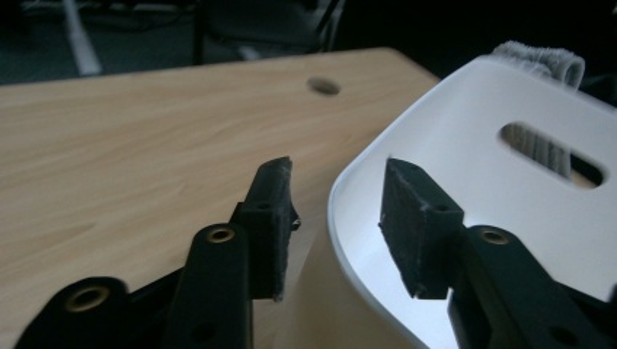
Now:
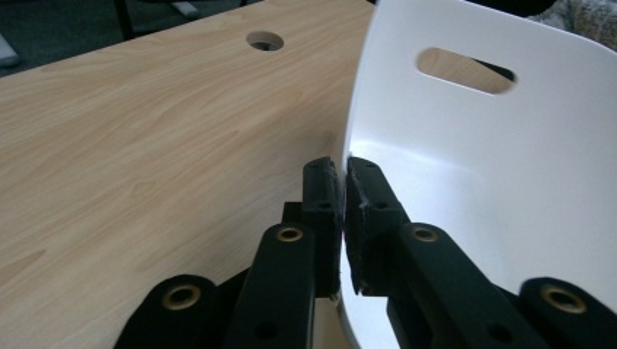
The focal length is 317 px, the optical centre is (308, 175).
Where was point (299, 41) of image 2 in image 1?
[354, 92]
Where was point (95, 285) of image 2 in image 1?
[129, 266]
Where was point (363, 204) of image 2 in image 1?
[423, 207]
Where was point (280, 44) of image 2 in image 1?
[336, 91]
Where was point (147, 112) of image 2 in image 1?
[209, 126]
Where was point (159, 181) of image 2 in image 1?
[207, 185]
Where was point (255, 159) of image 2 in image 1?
[297, 184]
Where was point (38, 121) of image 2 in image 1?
[117, 115]
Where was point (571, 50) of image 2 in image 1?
out of view
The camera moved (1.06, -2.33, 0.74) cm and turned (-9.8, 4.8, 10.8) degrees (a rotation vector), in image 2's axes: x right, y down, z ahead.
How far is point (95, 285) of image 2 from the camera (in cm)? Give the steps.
Same point in image 1: (129, 266)
Lens distortion: small
Corrected for the turn = (129, 266) rotated by (9.8, -4.8, -10.8) degrees = (117, 247)
Shift in y = 247 − 285 = -38 px
Pixels from centre = 247 − 175 = 72 px
Depth = (focal length × move down − pixels from centre × move ahead) / shift = (317 × (-2.33) − 72 × 0.74) / (-38) = (-738.61 − 53.28) / (-38) = -791.89 / (-38) = 20.8 cm
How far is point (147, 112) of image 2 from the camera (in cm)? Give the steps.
Same point in image 1: (209, 126)
Lens distortion: small
Corrected for the turn = (209, 126) rotated by (9.8, -4.8, -10.8) degrees = (161, 90)
Shift in y = 90 − 112 = -22 px
Pixels from centre = 90 − 175 = -85 px
Depth = (focal length × move down − pixels from centre × move ahead) / shift = (317 × (-2.33) − (-85) × 0.74) / (-22) = (-738.61 − (-62.9)) / (-22) = -675.71 / (-22) = 30.7 cm
